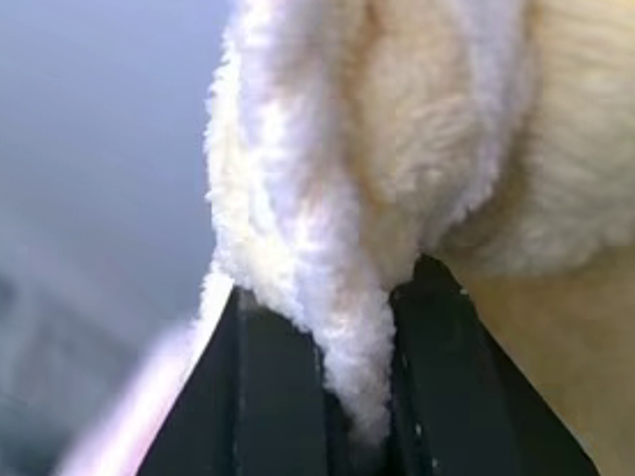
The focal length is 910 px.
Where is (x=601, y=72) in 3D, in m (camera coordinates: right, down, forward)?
(0.024, -0.014, 0.079)

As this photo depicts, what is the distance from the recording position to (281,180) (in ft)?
0.230

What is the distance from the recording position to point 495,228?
8.4cm

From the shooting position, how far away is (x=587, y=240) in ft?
0.281

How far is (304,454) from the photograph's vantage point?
0.063m

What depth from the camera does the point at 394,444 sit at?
6.8 centimetres

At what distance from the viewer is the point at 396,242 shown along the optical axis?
2.88 inches

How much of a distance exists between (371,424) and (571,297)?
34mm

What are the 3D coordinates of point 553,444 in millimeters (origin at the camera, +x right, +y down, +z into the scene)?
(17, 15, 68)

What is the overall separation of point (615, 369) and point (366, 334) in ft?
0.143

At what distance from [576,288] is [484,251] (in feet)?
0.044

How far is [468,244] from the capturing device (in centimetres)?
8.5

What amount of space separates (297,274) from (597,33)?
0.034 meters

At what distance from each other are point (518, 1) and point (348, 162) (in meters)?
0.022

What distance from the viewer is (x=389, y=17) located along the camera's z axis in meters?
0.076

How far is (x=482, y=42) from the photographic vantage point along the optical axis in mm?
76

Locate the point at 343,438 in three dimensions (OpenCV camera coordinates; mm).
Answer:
(2, 15, 69)
